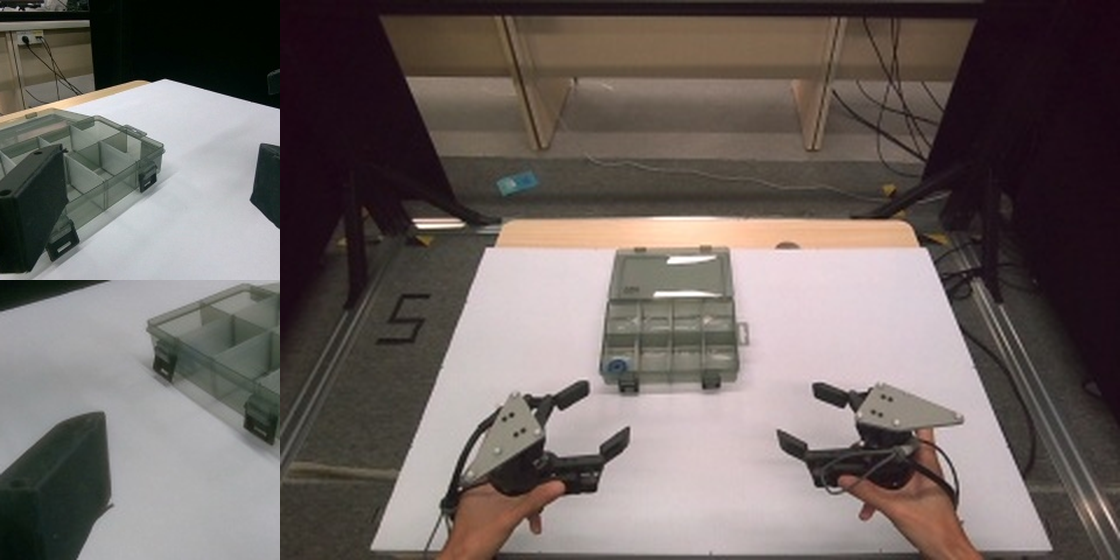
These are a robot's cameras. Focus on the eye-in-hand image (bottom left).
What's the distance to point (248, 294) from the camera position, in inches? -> I'd say 15.7 in.
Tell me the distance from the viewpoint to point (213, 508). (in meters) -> Roughly 0.229 m.
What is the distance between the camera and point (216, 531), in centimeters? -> Somewhere near 21.6 cm.
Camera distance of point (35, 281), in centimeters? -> About 83.6 cm from the camera.
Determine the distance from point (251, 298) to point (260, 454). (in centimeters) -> That's roughly 22.1 cm.
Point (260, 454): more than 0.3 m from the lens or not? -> no
